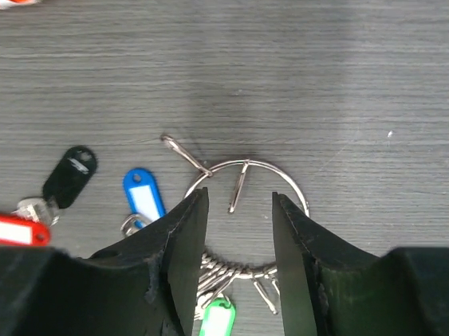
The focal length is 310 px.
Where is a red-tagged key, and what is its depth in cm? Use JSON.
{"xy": [8, 230], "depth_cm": 21.0}
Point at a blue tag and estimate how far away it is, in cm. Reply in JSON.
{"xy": [139, 183], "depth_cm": 19.8}
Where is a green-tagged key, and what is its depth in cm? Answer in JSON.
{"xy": [221, 312], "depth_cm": 21.8}
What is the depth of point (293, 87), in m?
0.18
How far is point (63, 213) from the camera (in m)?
0.21
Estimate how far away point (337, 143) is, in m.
0.19
